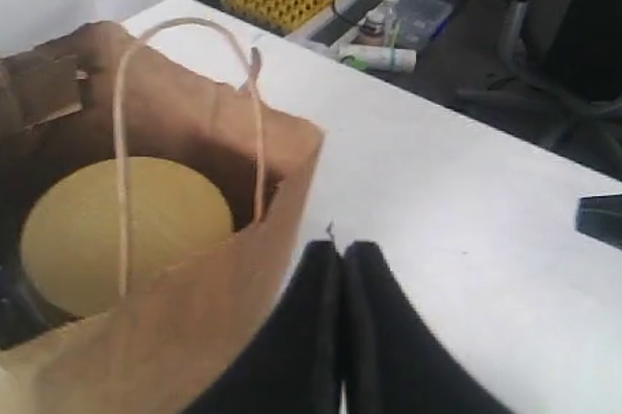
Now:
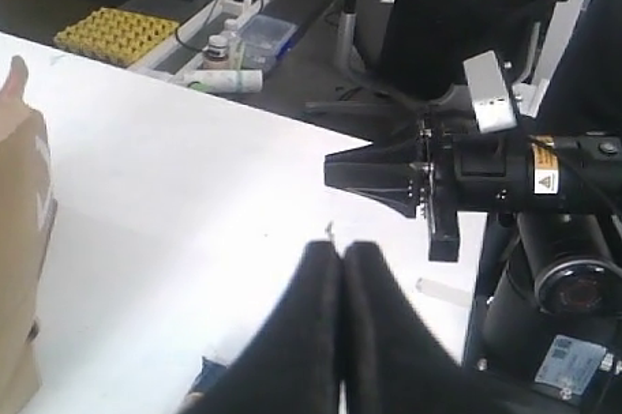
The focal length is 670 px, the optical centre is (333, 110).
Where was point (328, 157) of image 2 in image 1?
[584, 200]
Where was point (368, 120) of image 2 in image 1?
[522, 115]
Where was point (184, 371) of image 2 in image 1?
hidden
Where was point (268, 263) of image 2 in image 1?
[468, 283]
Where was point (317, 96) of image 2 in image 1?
[467, 81]
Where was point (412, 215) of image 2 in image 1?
out of view
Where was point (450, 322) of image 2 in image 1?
out of view
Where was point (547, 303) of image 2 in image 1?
out of view
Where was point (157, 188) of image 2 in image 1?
[354, 185]
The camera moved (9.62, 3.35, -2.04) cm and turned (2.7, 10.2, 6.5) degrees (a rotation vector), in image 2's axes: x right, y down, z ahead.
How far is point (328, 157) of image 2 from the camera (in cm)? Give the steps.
Match in image 1: (584, 200)
Lens distortion: small
With the camera's turn undone = (584, 200) rotated by (-2.7, -10.2, -6.5) degrees = (466, 206)
Parallax in x = 466 - 328 = 138 px
Pixels from centre = 466 - 333 = 133 px
Depth = (focal length × move right - pixels from centre × move ahead) / parallax = (670 × 9.62 - 133 × (-2.04)) / 138 = (6445.4 - (-271.32)) / 138 = 6716.72 / 138 = 48.7 cm
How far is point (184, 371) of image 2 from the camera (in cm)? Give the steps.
Match in image 1: hidden, so can't triangulate
Estimated depth ≈ 54.6 cm
